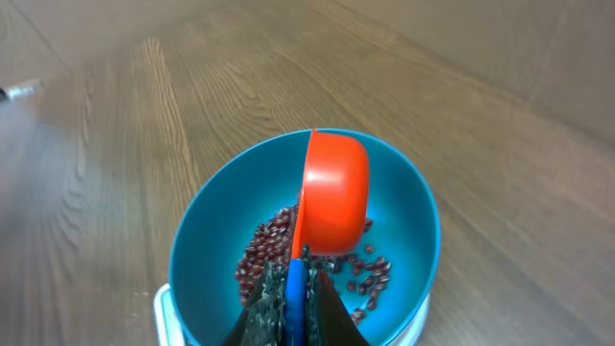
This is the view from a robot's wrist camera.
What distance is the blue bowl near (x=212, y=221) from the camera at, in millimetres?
236 mm

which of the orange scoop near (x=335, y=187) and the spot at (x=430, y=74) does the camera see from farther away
The spot at (x=430, y=74)

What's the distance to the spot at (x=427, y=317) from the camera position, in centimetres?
23 cm

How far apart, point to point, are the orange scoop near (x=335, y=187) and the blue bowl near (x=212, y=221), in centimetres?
14 cm

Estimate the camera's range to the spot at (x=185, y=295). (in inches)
7 in

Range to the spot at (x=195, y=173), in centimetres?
40 cm

